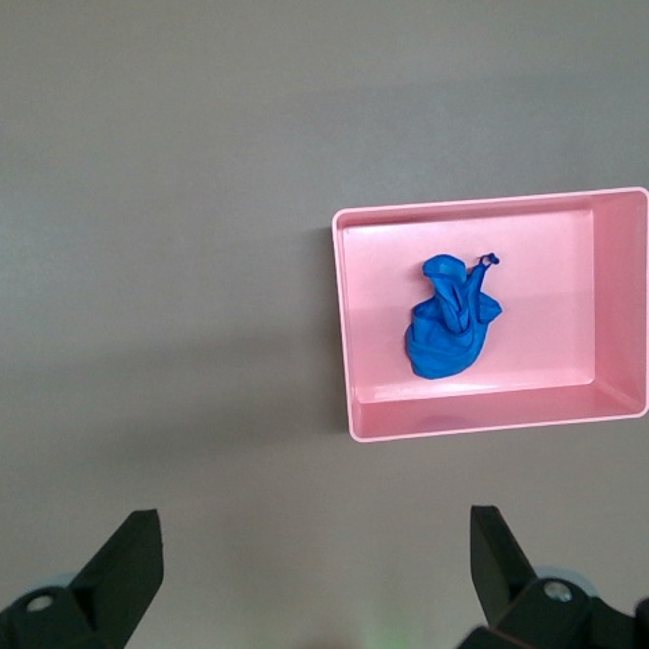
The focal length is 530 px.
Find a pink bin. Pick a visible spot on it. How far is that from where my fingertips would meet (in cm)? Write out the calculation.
Where the fingertips would meet: at (316, 517), depth ≈ 16.4 cm
Pink bin: at (561, 358), depth ≈ 64.3 cm
Forward = object depth - fingertip depth = 64.3 - 16.4 = 47.9 cm
Right of the fingertips ≈ 27.1 cm
Down from the fingertips ≈ -2.0 cm
Distance = √(forward² + right² + down²) = √(47.9² + 27.1² + (-2.0)²) = 55.1 cm
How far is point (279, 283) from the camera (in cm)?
61.9
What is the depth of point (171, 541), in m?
0.67
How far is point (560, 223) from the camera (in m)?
0.62
